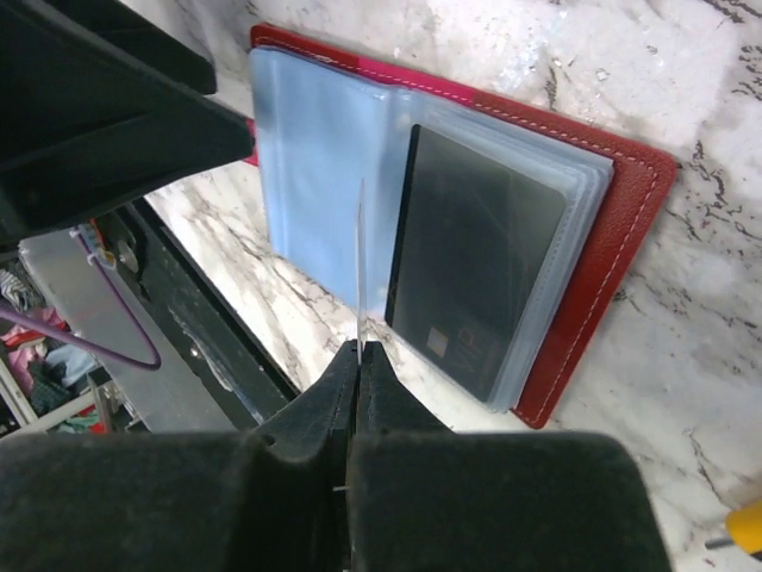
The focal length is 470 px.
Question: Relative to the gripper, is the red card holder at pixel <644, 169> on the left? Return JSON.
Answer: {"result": false}

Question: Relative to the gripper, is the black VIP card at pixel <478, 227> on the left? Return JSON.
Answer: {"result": false}

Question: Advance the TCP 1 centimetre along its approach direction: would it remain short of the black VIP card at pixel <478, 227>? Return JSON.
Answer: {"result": true}

